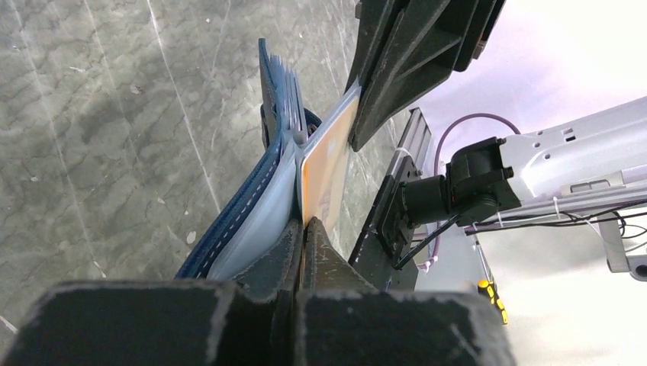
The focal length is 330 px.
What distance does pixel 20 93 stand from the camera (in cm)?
15.1

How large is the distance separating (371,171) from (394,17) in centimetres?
29.1

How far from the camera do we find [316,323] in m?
0.032

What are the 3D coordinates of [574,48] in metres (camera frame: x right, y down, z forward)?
(0.415, -0.225, 0.535)

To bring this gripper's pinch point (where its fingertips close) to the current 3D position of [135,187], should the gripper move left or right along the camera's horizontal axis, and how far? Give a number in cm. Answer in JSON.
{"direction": "left", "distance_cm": 9.9}

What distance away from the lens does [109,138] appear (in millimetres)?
178

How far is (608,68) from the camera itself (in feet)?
1.753

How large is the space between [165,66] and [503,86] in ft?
1.962

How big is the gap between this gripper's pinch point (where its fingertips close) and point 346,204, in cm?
21.3

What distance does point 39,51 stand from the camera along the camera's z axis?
161 millimetres

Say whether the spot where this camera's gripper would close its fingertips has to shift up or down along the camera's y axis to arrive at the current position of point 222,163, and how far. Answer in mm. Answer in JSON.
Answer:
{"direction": "up", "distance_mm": 33}

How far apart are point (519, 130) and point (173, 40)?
0.639 m

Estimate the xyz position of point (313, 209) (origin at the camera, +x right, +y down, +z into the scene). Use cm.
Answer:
(-0.4, 1.0, 14.0)

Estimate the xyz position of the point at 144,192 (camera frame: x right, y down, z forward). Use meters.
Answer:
(-0.101, 0.004, 0.186)

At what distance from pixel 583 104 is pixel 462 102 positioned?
0.651 ft

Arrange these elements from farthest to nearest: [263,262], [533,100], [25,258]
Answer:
[533,100], [25,258], [263,262]

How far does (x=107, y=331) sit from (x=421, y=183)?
1.467ft

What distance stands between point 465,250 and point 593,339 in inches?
29.22

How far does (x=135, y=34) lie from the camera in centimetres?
20.5

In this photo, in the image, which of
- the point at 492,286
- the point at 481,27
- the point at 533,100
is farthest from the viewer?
the point at 492,286

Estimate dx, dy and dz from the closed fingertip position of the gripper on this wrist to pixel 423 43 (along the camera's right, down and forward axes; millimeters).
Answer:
(56, -88, 14)

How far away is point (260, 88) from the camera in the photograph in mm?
290

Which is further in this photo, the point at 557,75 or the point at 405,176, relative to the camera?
the point at 557,75

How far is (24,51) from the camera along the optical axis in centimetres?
15.6

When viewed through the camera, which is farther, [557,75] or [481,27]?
[557,75]

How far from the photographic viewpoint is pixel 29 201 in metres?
0.144
